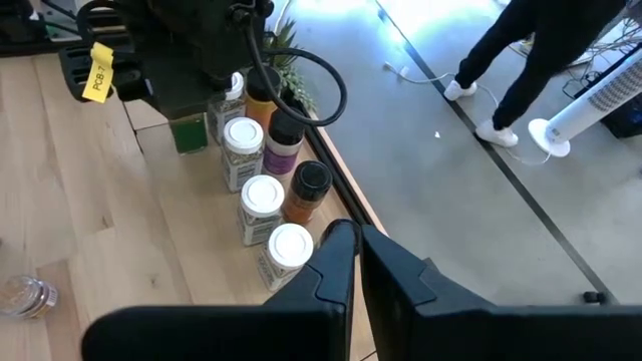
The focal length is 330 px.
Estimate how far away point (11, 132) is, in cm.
45.2
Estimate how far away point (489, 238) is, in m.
1.560
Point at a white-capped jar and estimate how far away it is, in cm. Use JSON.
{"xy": [262, 194], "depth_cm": 33.8}
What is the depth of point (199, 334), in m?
0.035
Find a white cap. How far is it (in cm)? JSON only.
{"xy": [291, 244], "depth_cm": 31.9}
